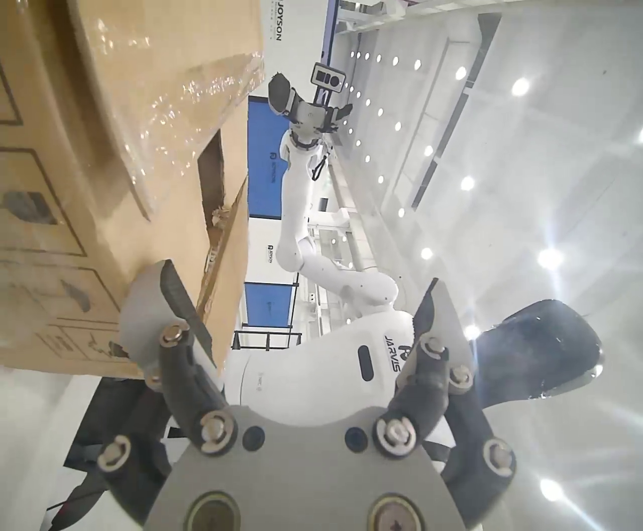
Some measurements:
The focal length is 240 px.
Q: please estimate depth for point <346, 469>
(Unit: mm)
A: 50 mm
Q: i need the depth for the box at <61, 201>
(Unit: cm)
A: 6.0 cm
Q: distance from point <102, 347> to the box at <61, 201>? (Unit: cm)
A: 8.2 cm
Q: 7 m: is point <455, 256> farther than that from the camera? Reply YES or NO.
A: NO
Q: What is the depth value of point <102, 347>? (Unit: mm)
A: 110 mm
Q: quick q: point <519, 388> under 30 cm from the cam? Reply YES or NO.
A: NO
